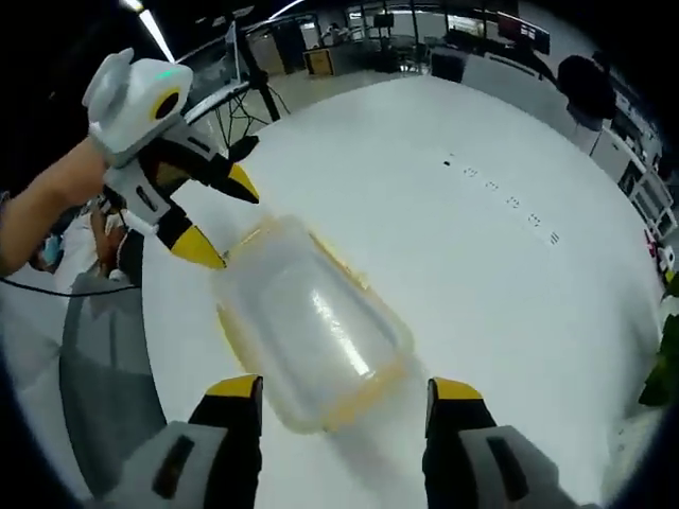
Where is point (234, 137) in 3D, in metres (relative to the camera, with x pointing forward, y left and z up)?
(2.090, 1.261, 1.598)

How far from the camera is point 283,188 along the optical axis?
0.347 meters

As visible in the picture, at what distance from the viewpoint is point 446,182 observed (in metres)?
0.287

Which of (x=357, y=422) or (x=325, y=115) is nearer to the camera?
(x=357, y=422)

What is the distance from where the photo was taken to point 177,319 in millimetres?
267

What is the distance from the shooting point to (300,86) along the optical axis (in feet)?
9.703

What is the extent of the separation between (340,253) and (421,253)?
0.311 feet

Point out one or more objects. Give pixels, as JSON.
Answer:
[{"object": "yellow latch", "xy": [345, 270]}, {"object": "grey chair", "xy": [101, 382]}]

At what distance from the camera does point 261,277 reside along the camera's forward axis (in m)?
0.269

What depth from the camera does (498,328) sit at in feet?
0.602

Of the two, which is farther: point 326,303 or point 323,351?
point 326,303

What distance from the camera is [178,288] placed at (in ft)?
0.970

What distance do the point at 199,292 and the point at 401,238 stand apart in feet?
0.947

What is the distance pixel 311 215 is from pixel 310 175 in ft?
0.318

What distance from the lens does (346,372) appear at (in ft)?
0.649

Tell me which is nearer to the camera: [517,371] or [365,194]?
[517,371]

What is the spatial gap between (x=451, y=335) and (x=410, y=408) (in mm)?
81

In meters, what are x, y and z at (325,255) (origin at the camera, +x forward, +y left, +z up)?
(0.266, 0.019, 0.019)
